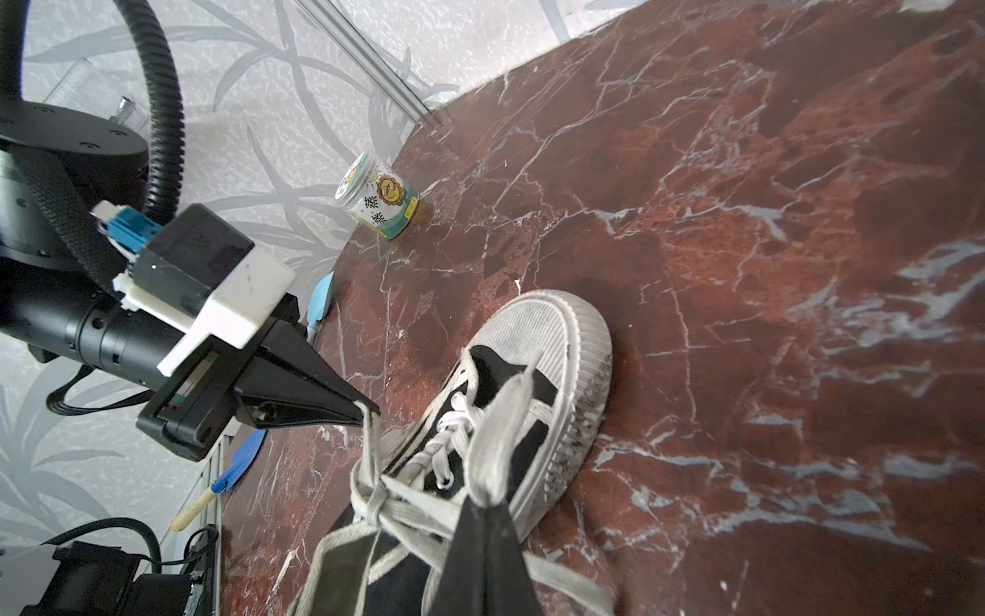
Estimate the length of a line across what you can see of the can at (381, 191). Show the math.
Physical size ~ 8.0 cm
Edges: (357, 220), (397, 174)
Size in the image = sqrt((397 - 357)**2 + (220 - 174)**2) = 61 px
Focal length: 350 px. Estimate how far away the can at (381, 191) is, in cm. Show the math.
Depth = focal length * physical size / size in the image = 350 * 8.0 / 61 = 45.9 cm
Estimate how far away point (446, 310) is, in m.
0.33
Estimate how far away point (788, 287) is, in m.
0.15
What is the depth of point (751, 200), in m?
0.18
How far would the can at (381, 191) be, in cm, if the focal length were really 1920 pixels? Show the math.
Depth = focal length * physical size / size in the image = 1920 * 8.0 / 61 = 251.8 cm
